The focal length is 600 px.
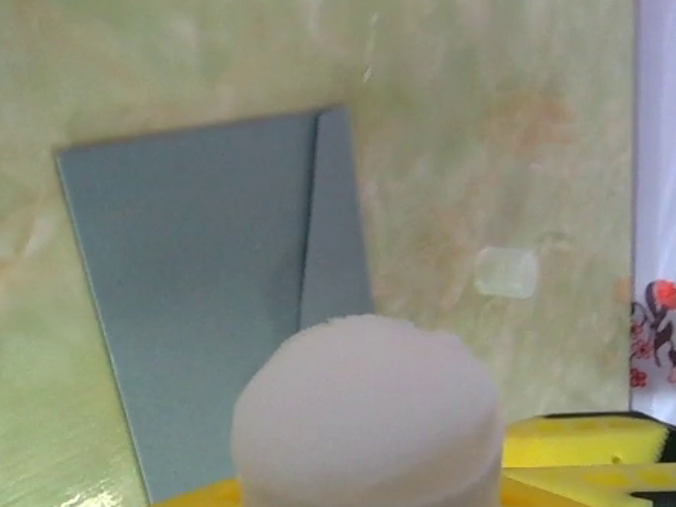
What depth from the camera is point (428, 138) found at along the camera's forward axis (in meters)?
0.273

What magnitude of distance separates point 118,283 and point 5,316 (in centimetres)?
2.9

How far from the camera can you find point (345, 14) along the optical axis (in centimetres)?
22.7

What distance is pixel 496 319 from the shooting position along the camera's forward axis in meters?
0.335

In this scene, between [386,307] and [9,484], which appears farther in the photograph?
[386,307]

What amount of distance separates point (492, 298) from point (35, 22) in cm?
25.6

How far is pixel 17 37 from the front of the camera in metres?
0.143

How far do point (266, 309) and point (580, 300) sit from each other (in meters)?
0.312

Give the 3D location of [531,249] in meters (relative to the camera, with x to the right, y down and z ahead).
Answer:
(0.121, -0.002, 0.367)

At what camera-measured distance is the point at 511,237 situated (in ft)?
1.127

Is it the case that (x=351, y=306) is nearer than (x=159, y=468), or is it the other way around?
(x=159, y=468)

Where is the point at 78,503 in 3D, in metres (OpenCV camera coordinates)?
(-0.069, 0.066, 0.159)

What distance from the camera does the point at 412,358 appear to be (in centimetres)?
5.7

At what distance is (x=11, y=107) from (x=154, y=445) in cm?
9.7

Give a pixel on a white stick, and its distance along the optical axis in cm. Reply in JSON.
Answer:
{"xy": [366, 472], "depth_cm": 4.7}

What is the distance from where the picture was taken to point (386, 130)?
9.82 inches

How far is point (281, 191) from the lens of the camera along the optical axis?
206mm

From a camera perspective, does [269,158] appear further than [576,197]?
No

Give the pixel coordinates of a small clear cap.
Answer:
[504, 274]
